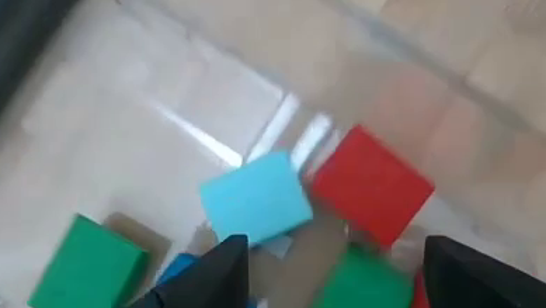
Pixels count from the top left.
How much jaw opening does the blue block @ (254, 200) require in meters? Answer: 0.037 meters
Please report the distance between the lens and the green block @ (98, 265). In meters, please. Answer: 0.172 meters
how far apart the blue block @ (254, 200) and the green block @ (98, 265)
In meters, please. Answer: 0.064 meters
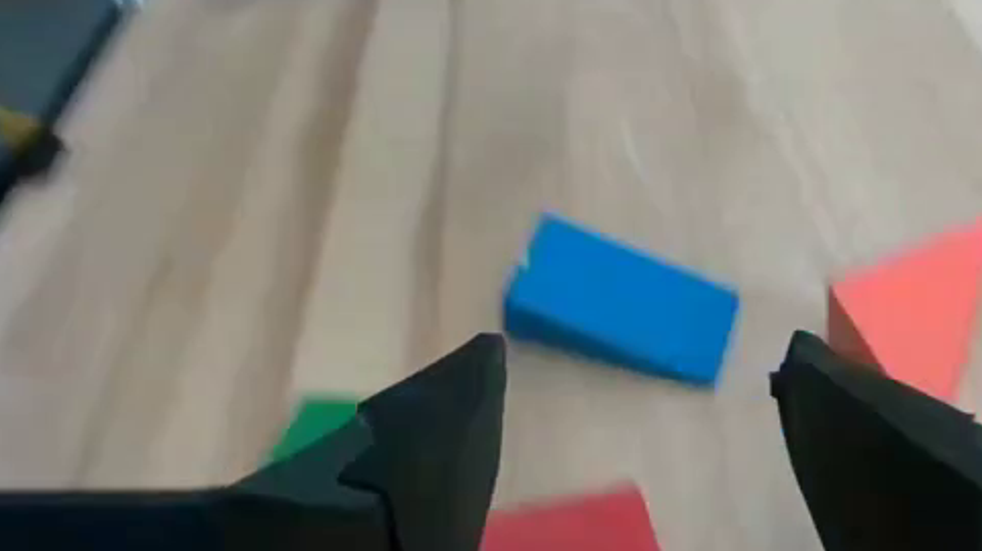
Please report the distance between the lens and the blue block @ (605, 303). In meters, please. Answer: 0.172 meters
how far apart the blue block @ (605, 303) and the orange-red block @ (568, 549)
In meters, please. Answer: 0.060 meters
